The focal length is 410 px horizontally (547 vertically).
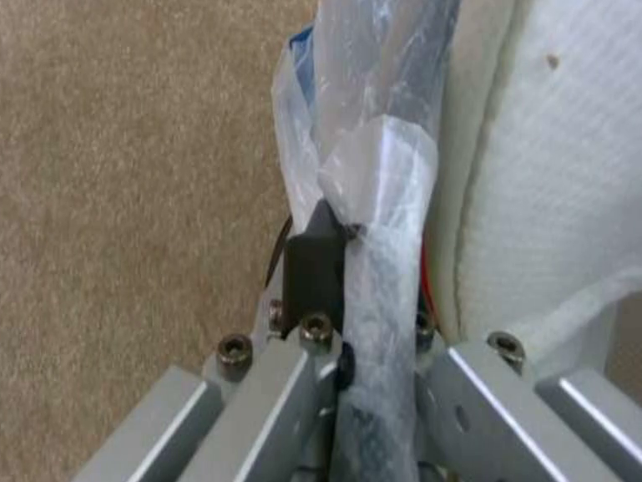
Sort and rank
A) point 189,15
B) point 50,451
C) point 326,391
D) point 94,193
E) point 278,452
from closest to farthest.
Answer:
point 278,452, point 326,391, point 50,451, point 94,193, point 189,15

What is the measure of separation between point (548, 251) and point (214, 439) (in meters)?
0.111

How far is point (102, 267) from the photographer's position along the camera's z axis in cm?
33.6

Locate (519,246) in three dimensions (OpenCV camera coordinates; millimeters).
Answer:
(62, 1, 129)

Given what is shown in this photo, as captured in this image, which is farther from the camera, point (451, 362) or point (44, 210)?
point (44, 210)

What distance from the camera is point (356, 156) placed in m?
0.126

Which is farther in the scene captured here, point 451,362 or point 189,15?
point 189,15

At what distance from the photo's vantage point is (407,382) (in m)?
0.104

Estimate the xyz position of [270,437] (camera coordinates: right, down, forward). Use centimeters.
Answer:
(-0.9, 2.7, 7.4)

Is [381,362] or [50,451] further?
[50,451]

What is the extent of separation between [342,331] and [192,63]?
0.339 m

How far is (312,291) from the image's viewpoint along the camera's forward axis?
0.114 m

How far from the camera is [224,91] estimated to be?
0.389 meters

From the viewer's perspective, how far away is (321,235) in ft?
0.387

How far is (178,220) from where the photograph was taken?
1.178ft

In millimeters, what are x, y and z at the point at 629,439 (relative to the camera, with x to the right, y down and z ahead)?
(54, 26, 73)

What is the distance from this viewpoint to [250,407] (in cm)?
7.7

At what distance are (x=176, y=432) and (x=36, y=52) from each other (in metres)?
0.395

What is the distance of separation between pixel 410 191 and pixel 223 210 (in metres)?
0.283

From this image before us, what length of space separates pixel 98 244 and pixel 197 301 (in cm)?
9.2

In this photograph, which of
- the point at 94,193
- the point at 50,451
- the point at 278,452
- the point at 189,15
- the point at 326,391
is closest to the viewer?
the point at 278,452

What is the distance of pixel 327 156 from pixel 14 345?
0.308m

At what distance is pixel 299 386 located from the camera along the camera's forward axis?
8.6 cm
